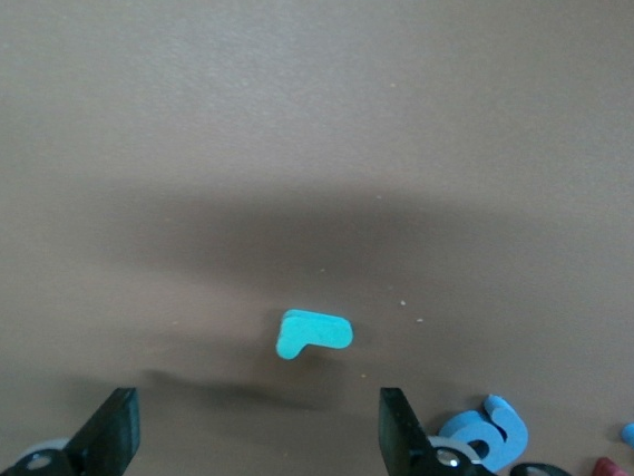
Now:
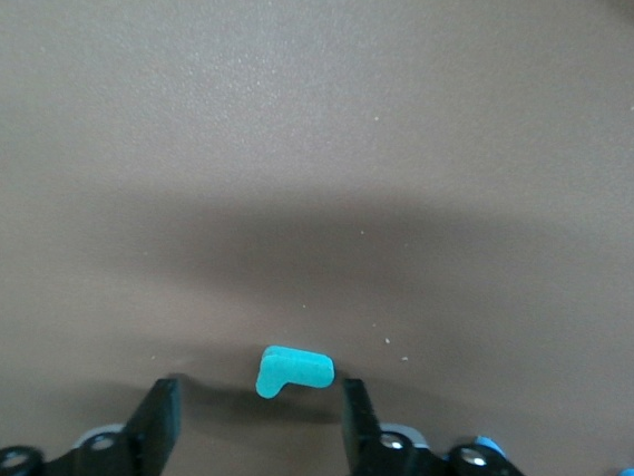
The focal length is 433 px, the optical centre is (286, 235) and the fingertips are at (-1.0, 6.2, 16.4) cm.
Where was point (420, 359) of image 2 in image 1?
[434, 322]
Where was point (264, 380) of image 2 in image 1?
[284, 342]
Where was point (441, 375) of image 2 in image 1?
[454, 338]
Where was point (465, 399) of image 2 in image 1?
[477, 360]
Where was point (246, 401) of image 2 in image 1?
[268, 362]
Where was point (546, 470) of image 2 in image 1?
[554, 427]
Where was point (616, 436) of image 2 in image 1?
[619, 393]
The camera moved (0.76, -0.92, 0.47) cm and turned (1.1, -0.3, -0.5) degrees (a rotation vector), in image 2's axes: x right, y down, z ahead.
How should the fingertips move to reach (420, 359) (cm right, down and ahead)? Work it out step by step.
In image 1: (434, 322)
Lens distortion: small
With the camera's turn undone = (434, 322) rotated by (-1.1, 0.3, 0.5) degrees = (436, 332)
Shift in y = 332 − 359 = -27 px
Pixels from centre = 332 − 235 = 97 px
Depth = (focal length × move down − pixels from centre × move ahead) / shift = (433 × (-0.92) − 97 × 0.47) / (-27) = (-398.36 − 45.59) / (-27) = -443.95 / (-27) = 16.4 cm
Right of the camera = (x − centre x) × depth / focal length = (420 − 286) × 16.4 / 433 = 5.1 cm
Down from the camera = (y − centre y) × depth / focal length = (359 − 235) × 16.4 / 433 = 4.7 cm
From the fingertips = (right, down, depth) − fingertips = (5.1, 4.7, 16.4) − (-1.0, 6.2, 16.4) = (6.1, -1.5, 0.0) cm
Is that point where the fingertips would close? no
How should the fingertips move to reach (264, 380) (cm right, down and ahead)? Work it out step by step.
In image 1: (284, 342)
Lens distortion: small
With the camera's turn undone = (284, 342) rotated by (-1.1, 0.3, 0.5) degrees = (285, 351)
Shift in y = 351 − 380 = -29 px
Pixels from centre = 351 − 235 = 116 px
Depth = (focal length × move down − pixels from centre × move ahead) / shift = (433 × (-0.92) − 116 × 0.47) / (-29) = (-398.36 − 54.52) / (-29) = -452.88 / (-29) = 15.6 cm
Right of the camera = (x − centre x) × depth / focal length = (264 − 286) × 15.6 / 433 = -0.8 cm
Down from the camera = (y − centre y) × depth / focal length = (380 − 235) × 15.6 / 433 = 5.2 cm
From the fingertips = (right, down, depth) − fingertips = (-0.8, 5.2, 15.6) − (-1.0, 6.2, 16.4) = (0.2, -1.0, -0.8) cm
Is that point where the fingertips would close? maybe
